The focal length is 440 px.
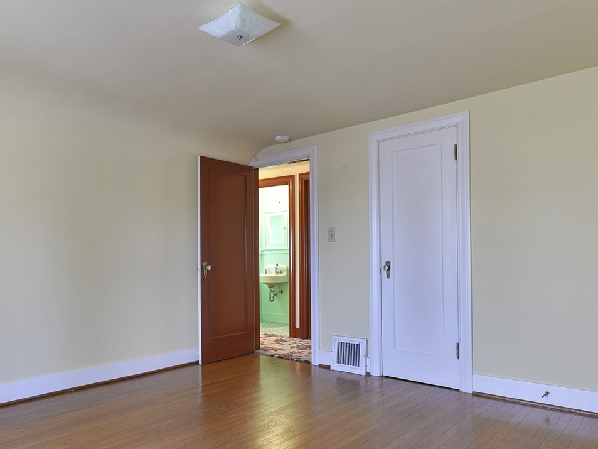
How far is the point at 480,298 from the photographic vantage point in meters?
4.08

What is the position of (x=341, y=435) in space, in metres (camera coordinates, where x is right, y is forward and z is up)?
(0.27, 2.91, -1.40)

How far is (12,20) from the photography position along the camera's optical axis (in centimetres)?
249

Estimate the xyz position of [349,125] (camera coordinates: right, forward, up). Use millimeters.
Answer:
(483, 4910, 1008)

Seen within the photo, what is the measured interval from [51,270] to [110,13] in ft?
7.27

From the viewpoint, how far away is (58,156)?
3722 mm

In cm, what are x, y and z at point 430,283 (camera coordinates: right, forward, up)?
(118, 435, -57)

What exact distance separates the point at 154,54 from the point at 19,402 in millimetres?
2932

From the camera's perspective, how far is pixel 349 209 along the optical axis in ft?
16.0

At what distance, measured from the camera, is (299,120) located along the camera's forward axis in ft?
15.3

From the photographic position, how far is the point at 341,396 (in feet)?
12.4

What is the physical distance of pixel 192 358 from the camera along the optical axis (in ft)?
15.8

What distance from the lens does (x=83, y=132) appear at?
394 centimetres

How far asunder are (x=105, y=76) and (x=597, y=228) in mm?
3876

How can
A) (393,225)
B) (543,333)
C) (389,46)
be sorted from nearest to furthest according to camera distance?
(389,46) < (543,333) < (393,225)

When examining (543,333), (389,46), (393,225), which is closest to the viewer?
(389,46)

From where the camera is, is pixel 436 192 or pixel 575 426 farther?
pixel 436 192

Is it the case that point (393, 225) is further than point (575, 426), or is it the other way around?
point (393, 225)

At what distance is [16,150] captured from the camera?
342 cm

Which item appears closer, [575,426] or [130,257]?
[575,426]

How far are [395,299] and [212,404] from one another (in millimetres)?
2082

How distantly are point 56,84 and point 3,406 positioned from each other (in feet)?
8.66

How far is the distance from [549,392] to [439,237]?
149 centimetres
